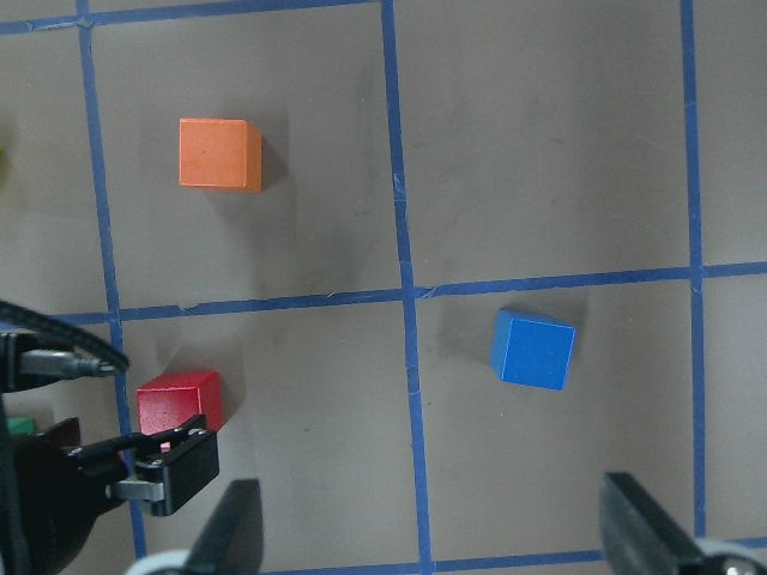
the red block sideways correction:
17 centimetres left.
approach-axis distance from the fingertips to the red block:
25 centimetres.
